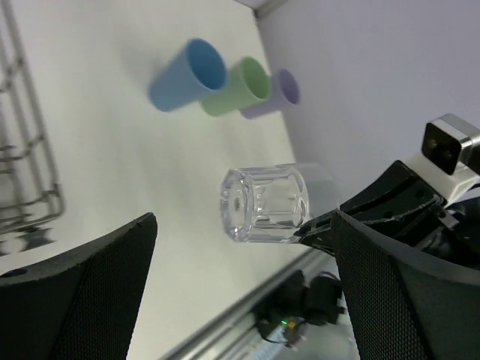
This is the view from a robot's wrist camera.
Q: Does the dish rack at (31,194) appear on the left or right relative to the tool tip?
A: From what I can see, left.
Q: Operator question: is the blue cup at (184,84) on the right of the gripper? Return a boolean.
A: False
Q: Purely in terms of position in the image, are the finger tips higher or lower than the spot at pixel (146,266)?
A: In the image, the finger tips appear higher than the spot at pixel (146,266).
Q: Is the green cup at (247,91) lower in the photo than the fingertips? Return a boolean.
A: False.
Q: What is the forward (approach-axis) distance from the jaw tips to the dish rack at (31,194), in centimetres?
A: Roughly 13.5 centimetres ahead of the tips.
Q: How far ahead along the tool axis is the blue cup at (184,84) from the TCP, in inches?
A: The blue cup at (184,84): 12.6 inches.
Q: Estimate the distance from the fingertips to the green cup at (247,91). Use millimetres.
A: I estimate 417 millimetres.
